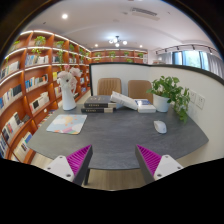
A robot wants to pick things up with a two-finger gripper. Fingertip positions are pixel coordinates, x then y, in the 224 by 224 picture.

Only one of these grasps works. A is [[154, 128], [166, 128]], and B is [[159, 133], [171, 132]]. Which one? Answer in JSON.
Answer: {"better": "A", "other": "slips"}

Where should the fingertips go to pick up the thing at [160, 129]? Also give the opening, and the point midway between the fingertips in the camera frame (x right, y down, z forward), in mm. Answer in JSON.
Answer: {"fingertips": [[155, 130], [166, 128]], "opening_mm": 83, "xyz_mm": [272, 100, 422]}

